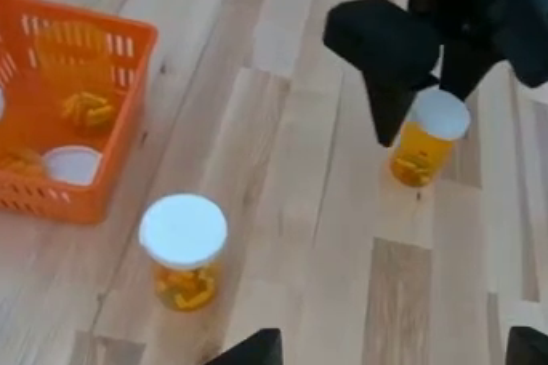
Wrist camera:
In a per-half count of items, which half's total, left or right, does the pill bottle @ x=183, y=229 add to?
Left
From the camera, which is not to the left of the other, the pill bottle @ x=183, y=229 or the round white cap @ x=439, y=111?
The round white cap
